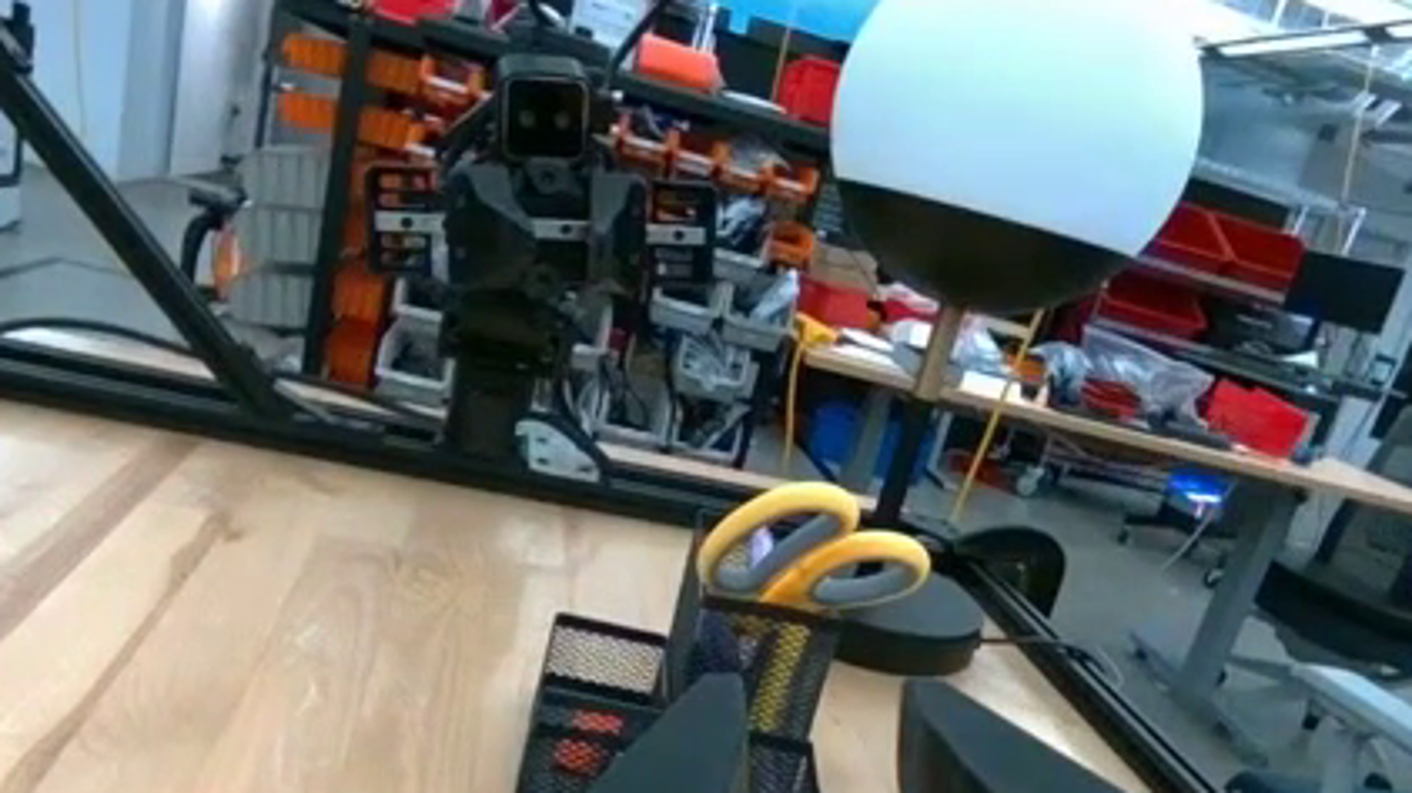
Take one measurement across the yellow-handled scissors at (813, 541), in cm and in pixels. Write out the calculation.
True size ≈ 4.5 cm
Endpoints: (813, 483), (813, 610)
Apparent size = 610 - 483 = 127 px
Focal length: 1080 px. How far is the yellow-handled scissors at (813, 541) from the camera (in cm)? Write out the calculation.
Depth = focal length · true size / apparent size = 1080 · 4.5 / 127 = 38.3 cm
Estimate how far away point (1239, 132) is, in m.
4.928
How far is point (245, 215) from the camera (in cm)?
263.9
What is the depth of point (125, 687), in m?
0.408
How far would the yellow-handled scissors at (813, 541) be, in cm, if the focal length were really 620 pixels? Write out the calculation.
Depth = focal length · true size / apparent size = 620 · 4.5 / 127 = 22.0 cm
